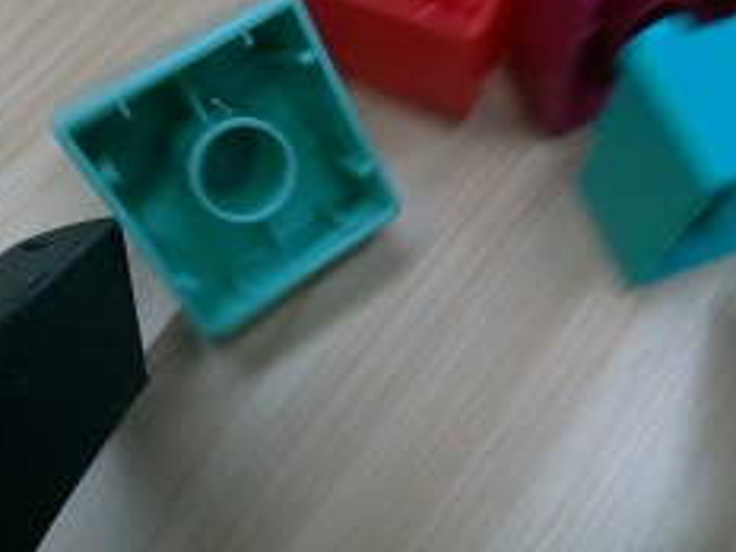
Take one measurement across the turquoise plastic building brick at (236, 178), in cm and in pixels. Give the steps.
Physical span ≈ 3.3 cm
Opposite edges: (170, 52), (293, 285)
Span in pixels = sqrt((293 - 170)^2 + (285 - 52)^2) = 263 px
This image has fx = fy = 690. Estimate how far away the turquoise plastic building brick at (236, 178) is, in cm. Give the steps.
Depth = focal length * physical span / span in pixels = 690 * 3.3 / 263 = 8.7 cm
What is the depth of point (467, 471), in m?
0.092
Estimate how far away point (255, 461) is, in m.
0.092
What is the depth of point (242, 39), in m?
0.090
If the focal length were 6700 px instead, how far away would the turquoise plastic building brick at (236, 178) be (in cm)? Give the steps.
Depth = focal length * physical span / span in pixels = 6700 * 3.3 / 263 = 84.1 cm
